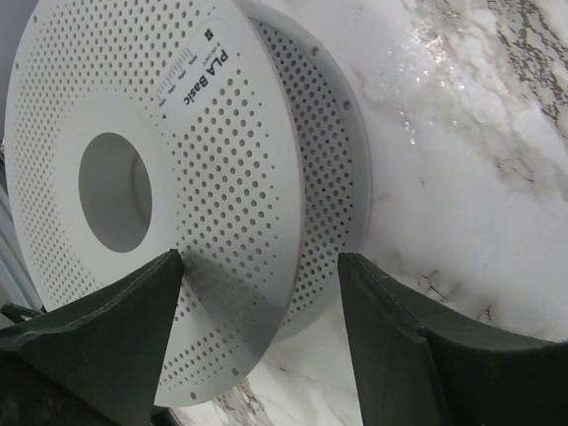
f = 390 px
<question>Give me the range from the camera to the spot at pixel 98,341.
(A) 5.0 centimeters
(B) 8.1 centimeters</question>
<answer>B</answer>
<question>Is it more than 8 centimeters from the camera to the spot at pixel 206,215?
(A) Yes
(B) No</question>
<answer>A</answer>
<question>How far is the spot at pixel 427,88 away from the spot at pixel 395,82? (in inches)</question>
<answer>0.6 inches</answer>
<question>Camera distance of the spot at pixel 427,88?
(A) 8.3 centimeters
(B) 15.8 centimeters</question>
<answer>B</answer>
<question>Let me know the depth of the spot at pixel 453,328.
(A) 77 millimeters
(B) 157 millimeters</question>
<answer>A</answer>
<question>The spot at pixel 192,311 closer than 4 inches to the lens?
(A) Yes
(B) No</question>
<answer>B</answer>
